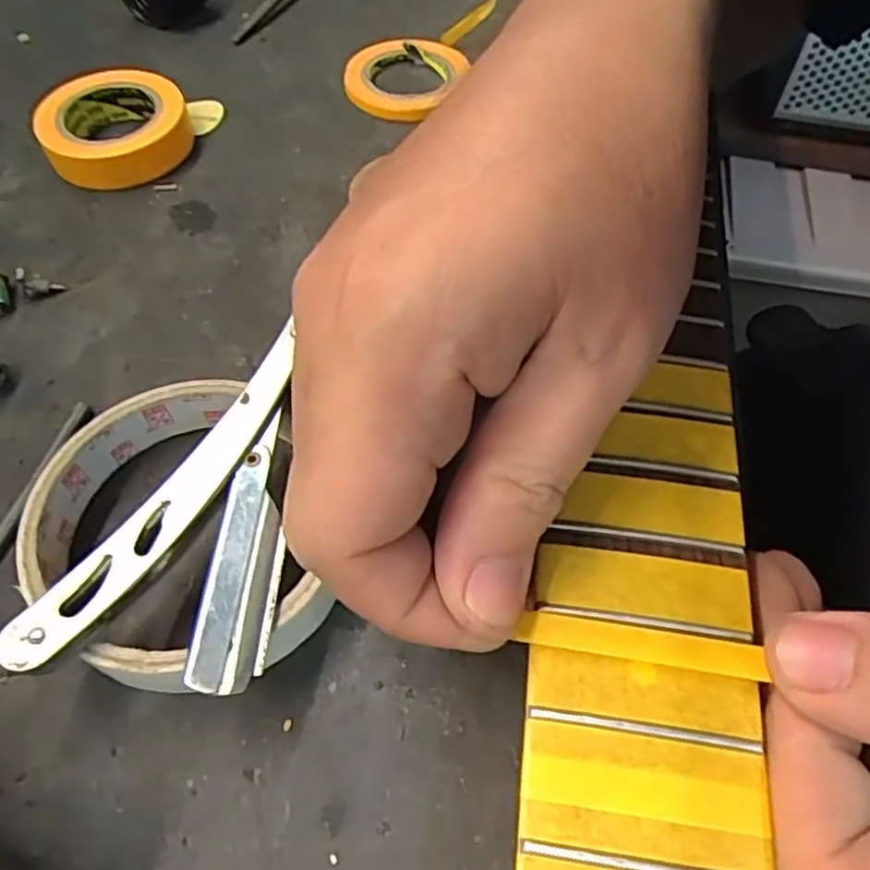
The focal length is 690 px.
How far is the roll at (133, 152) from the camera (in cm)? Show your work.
Opposite edges: (42, 151), (223, 106)
Actual size ≈ 8.0 cm
Size in pixels = √((223 - 42)² + (151 - 106)²) = 187 px
Distance = focal length × actual size / size in pixels = 690 × 8.0 / 187 = 29.5 cm
